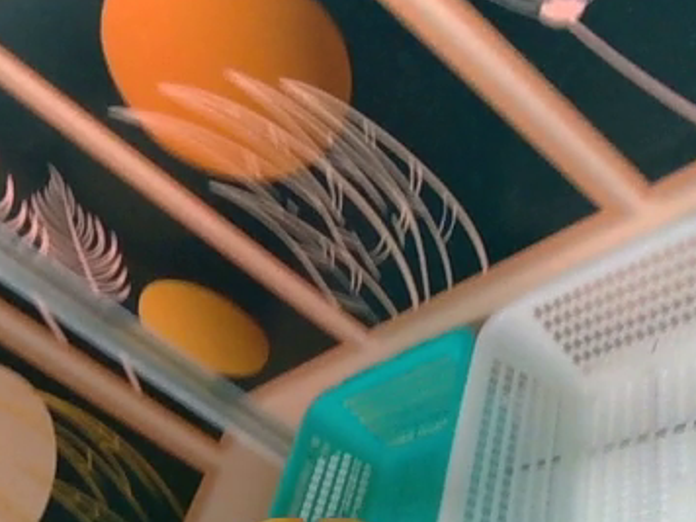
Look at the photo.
I'd like the distance from the camera to point (382, 360). Give it in m.
Answer:
Around 0.817 m.
depth from camera for point (337, 505)
Give it in m.
Answer:
Around 0.814 m.
How far is point (507, 241) from me, looking through this camera in m?
Answer:
Around 0.717 m.
